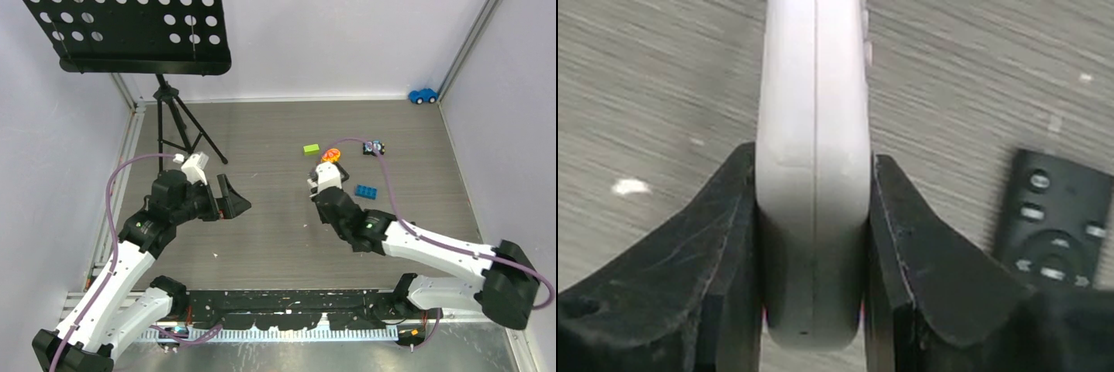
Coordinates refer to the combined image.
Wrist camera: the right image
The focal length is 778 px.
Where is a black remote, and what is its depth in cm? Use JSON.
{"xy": [1051, 221], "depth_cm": 27.0}
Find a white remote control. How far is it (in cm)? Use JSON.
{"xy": [815, 10], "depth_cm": 12.9}
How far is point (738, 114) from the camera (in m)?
0.272
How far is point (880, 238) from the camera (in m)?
0.103
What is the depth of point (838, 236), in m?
0.113
